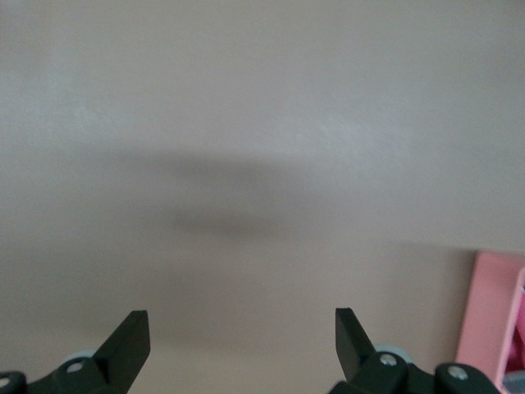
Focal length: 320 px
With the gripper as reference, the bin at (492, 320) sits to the right.
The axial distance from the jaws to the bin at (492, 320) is 23.7 cm.
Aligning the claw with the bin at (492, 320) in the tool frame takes 31.6 cm to the right and 13.1 cm down.
